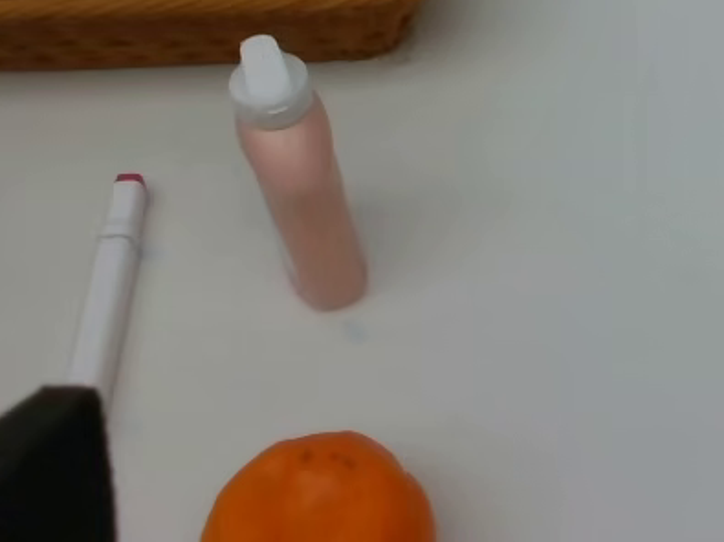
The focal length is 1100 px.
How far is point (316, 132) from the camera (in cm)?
37.1
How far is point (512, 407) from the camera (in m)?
0.42
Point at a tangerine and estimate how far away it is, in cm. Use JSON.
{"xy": [321, 515], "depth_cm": 33.8}
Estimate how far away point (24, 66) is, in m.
0.55
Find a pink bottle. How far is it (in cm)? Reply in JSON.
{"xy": [303, 185], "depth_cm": 37.8}
